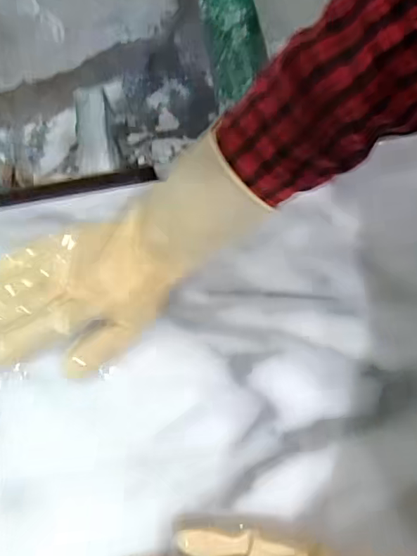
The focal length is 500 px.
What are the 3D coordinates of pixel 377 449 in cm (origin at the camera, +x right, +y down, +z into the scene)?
(14.4, 14.1, 41.8)

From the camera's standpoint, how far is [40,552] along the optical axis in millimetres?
430

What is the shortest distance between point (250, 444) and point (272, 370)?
63 mm

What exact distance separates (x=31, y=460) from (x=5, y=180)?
671 millimetres

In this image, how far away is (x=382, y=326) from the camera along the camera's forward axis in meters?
0.447

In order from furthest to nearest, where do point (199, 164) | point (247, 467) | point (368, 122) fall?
point (247, 467), point (199, 164), point (368, 122)

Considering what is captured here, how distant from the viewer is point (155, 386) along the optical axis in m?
0.450

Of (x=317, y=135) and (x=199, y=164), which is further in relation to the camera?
(x=199, y=164)

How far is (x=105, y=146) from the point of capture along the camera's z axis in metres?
0.574

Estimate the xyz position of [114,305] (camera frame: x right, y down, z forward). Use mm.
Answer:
(-73, 19, 427)

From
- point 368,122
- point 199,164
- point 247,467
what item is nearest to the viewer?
point 368,122

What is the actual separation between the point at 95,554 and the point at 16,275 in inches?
9.36

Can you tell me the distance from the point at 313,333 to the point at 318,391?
0.050 meters

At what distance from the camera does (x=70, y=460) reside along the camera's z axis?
17.45 inches

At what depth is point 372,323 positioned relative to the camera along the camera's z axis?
17.62 inches

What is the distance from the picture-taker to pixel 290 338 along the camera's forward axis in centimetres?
45.2

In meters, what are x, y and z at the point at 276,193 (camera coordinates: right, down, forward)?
(0.052, -0.064, 0.361)

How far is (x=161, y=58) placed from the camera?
4.590 feet

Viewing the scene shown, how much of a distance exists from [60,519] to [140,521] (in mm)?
63

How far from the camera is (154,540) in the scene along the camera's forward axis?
42.0cm

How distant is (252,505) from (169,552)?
70 mm

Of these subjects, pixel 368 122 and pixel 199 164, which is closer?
pixel 368 122
